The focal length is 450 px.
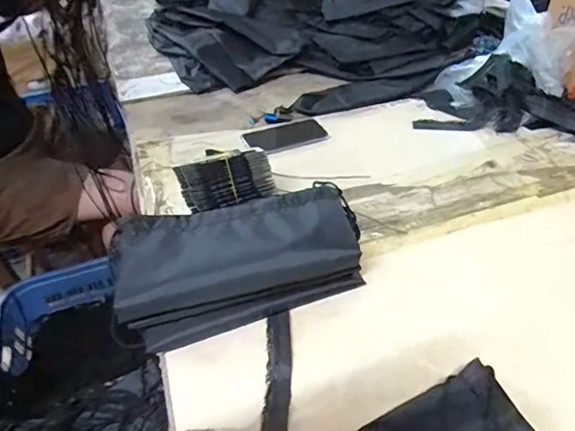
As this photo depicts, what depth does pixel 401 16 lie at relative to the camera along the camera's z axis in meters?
1.05

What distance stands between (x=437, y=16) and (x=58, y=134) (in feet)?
3.25

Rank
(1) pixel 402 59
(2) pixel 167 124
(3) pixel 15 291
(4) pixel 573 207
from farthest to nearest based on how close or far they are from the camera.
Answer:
(3) pixel 15 291 → (1) pixel 402 59 → (2) pixel 167 124 → (4) pixel 573 207

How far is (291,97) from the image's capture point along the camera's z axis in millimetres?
1011

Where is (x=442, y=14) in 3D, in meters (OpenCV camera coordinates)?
(0.363, -0.473, 1.048)

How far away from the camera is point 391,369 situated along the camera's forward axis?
47.9 centimetres

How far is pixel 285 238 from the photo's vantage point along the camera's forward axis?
52.8 centimetres

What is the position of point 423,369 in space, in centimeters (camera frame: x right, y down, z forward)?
(14.5, 16.4, 47.6)

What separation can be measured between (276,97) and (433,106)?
1.105 feet

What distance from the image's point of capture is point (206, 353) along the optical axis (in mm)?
514

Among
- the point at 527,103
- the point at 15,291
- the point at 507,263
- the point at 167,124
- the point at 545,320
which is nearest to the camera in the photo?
the point at 545,320

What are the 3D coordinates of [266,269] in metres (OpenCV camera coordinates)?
(-0.024, 0.061, 0.514)

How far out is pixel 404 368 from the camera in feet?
1.57

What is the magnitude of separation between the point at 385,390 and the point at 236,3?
1130 mm

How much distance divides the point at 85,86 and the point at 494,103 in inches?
36.31

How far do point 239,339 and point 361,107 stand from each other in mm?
564

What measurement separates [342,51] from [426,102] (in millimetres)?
258

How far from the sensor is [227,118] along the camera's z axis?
3.151 ft

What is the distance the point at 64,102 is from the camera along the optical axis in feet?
3.62

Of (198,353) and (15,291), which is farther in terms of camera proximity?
(15,291)

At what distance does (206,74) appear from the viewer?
1.07m

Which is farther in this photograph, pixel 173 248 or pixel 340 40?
pixel 340 40

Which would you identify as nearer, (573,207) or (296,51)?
(573,207)
